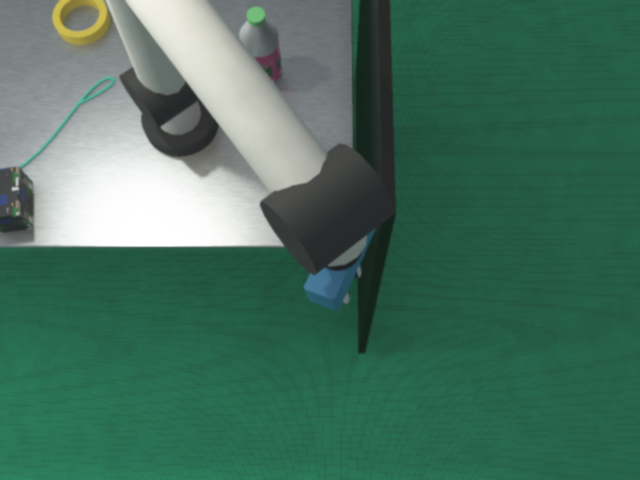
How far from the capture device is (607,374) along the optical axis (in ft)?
7.048

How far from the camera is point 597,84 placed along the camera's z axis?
2.453 metres

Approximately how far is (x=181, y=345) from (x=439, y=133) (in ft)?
3.360

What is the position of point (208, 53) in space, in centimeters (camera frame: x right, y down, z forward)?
(-12.3, -20.6, 84.5)

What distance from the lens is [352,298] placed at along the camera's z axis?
2.231 meters

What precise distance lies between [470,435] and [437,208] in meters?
0.673

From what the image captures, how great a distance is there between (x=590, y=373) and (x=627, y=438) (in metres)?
0.195

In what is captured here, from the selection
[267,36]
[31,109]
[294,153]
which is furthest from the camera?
[31,109]

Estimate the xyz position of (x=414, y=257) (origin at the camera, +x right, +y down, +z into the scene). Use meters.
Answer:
(0.281, 0.052, 2.270)

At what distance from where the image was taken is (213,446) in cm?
209.9

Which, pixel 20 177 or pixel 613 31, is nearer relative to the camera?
pixel 20 177

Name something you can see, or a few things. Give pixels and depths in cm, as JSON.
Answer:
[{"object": "bottle", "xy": [263, 43], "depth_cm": 129.2}]

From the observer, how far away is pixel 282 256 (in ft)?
7.470

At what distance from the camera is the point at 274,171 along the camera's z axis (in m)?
0.841

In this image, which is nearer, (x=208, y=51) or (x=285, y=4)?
(x=208, y=51)

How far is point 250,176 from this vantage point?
136.3 centimetres

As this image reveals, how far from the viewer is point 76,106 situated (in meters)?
1.409

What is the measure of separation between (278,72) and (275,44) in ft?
0.287
